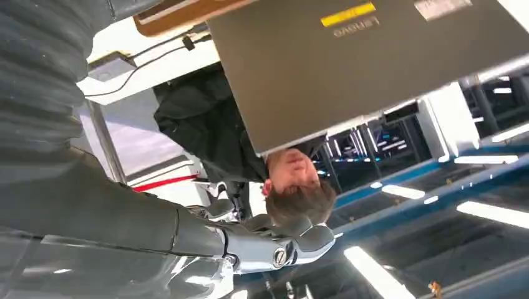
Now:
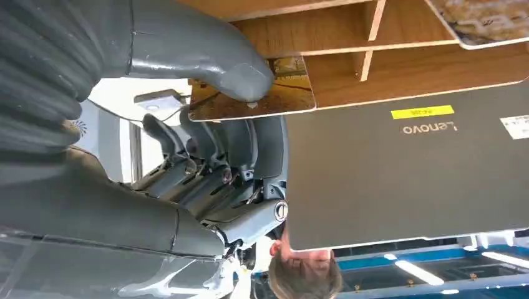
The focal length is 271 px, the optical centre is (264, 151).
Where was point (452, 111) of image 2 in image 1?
[373, 8]
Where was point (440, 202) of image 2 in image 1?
[372, 85]
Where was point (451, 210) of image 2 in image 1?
[381, 89]
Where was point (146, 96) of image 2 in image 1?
[95, 68]
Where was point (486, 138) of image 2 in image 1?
[405, 24]
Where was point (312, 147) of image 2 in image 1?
[257, 67]
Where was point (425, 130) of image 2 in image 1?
[352, 29]
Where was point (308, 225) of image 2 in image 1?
[266, 131]
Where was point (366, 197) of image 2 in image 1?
[311, 97]
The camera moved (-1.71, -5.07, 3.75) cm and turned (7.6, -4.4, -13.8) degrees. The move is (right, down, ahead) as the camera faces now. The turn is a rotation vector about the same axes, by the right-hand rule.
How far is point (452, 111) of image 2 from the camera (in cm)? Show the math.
In image 1: (373, 8)
Lens distortion: small
With the camera's turn undone = (373, 8) rotated by (-7.6, 4.4, 13.8) degrees = (418, 78)
Shift in x = 418 − 452 = -34 px
Pixels from centre = 418 − 264 = 154 px
Depth = (focal length × move right − pixels from centre × move ahead) / shift = (271 × (-1.71) − 154 × 3.75) / (-34) = (-463.41 − 577.5) / (-34) = -1040.91 / (-34) = 30.6 cm
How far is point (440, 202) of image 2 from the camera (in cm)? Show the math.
In image 1: (372, 85)
Lens distortion: small
With the camera's turn undone = (372, 85) rotated by (-7.6, 4.4, 13.8) degrees = (403, 151)
Shift in y = 151 − 202 = -51 px
Pixels from centre = 151 − 151 = 0 px
Depth = (focal length × move down − pixels from centre × move ahead) / shift = (271 × (-5.07) − 0 × 3.75) / (-51) = (-1373.97 − 0) / (-51) = -1373.97 / (-51) = 26.9 cm
